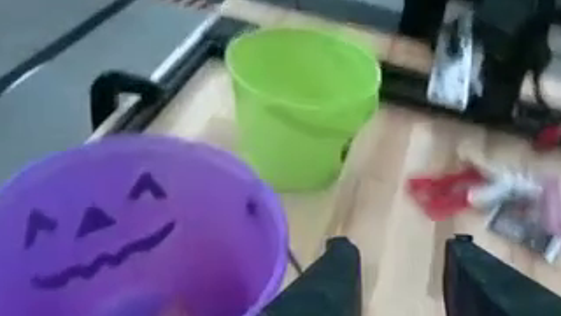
Judging by eye, the surface at <304, 79> is six hundred eighteen millimetres from the camera.
Measured from the camera, the surface at <355, 271> is ninety-one millimetres away.
The camera's distance to the surface at <365, 192> comes out to five hundred seventy-seven millimetres.
With the surface at <135, 260> set to zero depth, the surface at <472, 164> sits at one hundred seventy-five millimetres.
The depth of the surface at <314, 299> is seventy-nine millimetres.
The z-distance from the camera to the surface at <63, 278> is four hundred seventeen millimetres.
